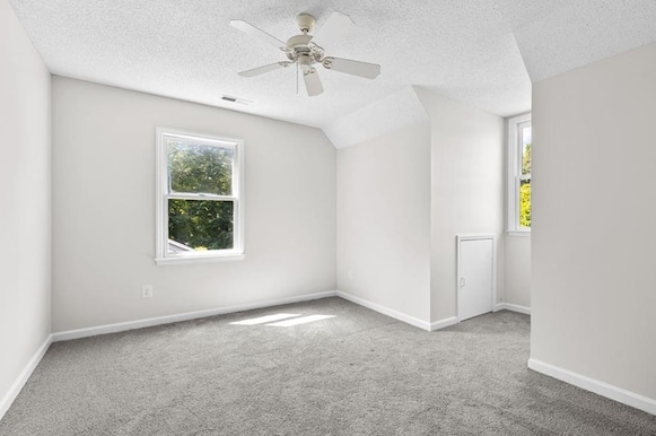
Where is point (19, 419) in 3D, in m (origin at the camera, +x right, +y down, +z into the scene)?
(-1.72, 1.13, 1.89)

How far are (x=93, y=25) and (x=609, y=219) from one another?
355 centimetres

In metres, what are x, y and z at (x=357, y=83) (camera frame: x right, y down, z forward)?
(0.28, -1.28, 3.15)

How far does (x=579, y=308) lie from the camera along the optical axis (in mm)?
2141

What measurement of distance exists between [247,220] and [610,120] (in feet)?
11.5

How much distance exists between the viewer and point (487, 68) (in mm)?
2756

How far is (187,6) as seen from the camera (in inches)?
79.9

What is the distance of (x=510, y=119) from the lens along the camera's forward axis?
4.00 metres

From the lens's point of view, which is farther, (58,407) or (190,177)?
(190,177)

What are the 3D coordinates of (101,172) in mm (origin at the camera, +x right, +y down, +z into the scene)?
(-2186, -438, 3266)

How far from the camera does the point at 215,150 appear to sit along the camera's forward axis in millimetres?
3953

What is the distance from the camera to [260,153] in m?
4.17

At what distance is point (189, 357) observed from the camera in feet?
8.98

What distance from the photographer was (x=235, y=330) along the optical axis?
335 centimetres

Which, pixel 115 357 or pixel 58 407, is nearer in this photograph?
pixel 58 407

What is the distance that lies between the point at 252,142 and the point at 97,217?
1.80m

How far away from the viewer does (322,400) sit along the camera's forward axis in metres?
2.06

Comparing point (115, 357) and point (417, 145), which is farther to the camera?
point (417, 145)

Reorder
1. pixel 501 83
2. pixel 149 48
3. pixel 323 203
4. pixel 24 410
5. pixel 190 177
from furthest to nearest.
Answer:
pixel 323 203, pixel 190 177, pixel 501 83, pixel 149 48, pixel 24 410

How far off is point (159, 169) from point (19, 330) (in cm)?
183

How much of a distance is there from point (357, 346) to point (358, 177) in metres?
2.23

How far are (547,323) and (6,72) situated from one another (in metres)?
3.84

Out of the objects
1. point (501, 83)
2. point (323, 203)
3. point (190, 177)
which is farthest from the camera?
point (323, 203)
